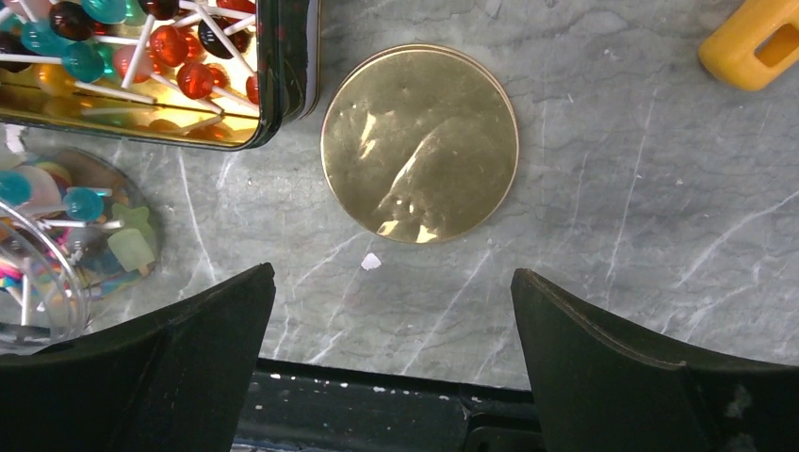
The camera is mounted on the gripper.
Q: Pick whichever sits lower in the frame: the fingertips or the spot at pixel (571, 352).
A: the spot at pixel (571, 352)
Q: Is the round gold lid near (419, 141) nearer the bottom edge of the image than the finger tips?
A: no
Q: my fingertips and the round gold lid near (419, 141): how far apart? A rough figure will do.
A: 0.06 metres
